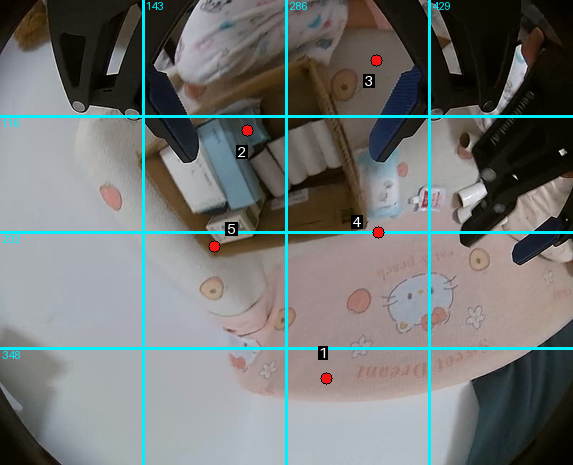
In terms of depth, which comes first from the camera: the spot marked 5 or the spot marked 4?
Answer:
The spot marked 5.
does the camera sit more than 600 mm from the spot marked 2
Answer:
No.
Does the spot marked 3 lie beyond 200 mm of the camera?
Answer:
Yes.
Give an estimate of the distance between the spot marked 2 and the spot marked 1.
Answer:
Approximately 587 mm.
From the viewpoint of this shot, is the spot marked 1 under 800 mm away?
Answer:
Yes.
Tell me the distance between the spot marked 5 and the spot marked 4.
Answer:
Approximately 427 mm.
